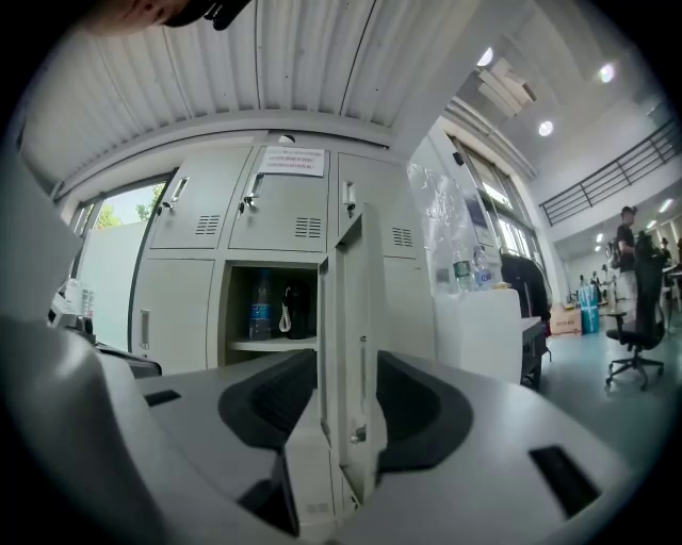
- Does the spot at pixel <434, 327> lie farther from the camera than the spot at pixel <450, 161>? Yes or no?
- no
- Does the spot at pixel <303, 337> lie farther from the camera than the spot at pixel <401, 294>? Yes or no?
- yes
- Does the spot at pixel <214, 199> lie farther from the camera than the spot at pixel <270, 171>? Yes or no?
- no
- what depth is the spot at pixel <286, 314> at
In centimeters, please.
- Depth: 47.0 cm.
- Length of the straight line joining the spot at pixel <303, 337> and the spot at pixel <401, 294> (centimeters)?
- approx 34.3 cm
